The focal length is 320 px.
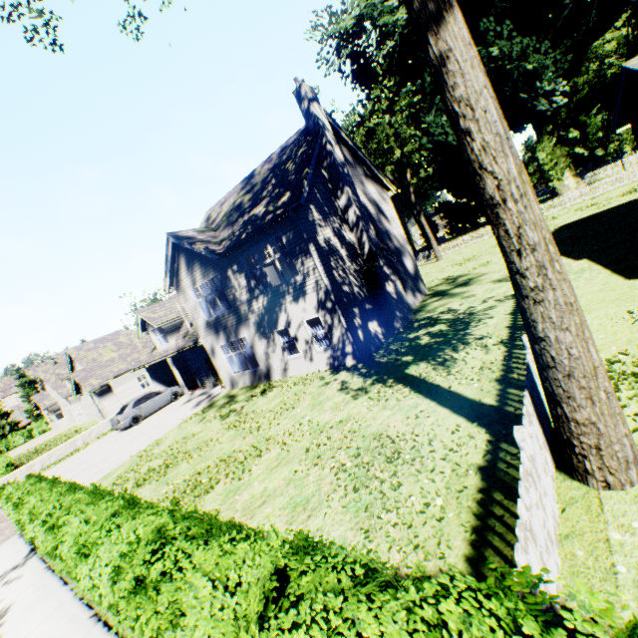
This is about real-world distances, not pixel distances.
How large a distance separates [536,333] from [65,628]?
31.0ft

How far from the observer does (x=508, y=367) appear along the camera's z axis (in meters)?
7.89

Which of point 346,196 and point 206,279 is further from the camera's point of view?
point 206,279

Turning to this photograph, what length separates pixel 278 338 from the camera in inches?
615

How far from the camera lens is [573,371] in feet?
12.8

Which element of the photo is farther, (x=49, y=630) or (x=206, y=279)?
(x=206, y=279)

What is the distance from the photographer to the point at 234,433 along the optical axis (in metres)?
12.0

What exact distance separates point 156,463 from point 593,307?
15935 millimetres

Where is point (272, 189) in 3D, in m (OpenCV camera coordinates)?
(-2.15, -5.99, 14.81)

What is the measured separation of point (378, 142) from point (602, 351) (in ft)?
98.9

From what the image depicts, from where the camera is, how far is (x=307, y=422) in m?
10.1

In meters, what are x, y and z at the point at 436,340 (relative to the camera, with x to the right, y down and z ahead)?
(4.43, 0.81, 12.07)

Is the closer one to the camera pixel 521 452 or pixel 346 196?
pixel 521 452

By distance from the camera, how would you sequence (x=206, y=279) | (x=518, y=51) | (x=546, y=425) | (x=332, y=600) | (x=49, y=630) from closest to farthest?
(x=332, y=600)
(x=546, y=425)
(x=49, y=630)
(x=206, y=279)
(x=518, y=51)

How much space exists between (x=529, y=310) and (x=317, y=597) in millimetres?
3819

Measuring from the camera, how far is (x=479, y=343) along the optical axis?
1009cm

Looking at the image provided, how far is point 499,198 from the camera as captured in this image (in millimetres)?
3789

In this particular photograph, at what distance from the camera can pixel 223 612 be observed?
9.05 feet

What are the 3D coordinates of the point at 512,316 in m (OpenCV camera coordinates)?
(6.70, -0.09, 11.02)

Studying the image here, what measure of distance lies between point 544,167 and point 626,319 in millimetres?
32524

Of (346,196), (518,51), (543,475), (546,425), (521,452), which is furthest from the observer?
(518,51)

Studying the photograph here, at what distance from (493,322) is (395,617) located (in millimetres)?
10826

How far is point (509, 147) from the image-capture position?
372 cm
